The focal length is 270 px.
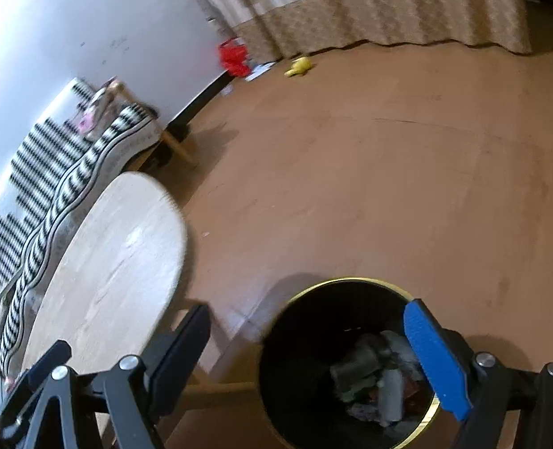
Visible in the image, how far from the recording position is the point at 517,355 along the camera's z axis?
31.9 cm

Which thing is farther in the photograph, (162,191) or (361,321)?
(361,321)

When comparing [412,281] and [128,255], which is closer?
[128,255]

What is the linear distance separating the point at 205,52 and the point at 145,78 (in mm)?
552

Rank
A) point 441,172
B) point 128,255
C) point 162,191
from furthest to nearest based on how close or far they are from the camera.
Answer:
point 441,172 → point 162,191 → point 128,255

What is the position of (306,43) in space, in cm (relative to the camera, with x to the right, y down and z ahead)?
(16.8, -122.6, 153.5)

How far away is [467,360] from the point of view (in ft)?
0.20

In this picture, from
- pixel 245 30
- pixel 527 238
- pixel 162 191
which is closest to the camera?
pixel 162 191

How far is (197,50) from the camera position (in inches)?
71.00

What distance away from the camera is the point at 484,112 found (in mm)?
656

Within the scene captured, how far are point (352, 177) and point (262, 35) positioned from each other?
1542mm

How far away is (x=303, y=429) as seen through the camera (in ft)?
0.98

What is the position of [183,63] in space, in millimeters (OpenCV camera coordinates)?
(-767, -1256, 1772)

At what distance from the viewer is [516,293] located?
1.255 ft

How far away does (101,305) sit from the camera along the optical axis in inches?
10.85

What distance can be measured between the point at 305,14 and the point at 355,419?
1925 millimetres

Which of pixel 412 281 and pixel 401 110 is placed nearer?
pixel 412 281

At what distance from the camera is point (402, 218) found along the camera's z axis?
634 mm

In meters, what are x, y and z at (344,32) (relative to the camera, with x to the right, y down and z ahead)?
(0.373, -1.181, 1.317)

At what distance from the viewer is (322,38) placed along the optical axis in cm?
142.7

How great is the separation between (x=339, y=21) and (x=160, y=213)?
1.61 meters

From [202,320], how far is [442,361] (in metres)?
0.09

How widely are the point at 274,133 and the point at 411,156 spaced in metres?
0.65
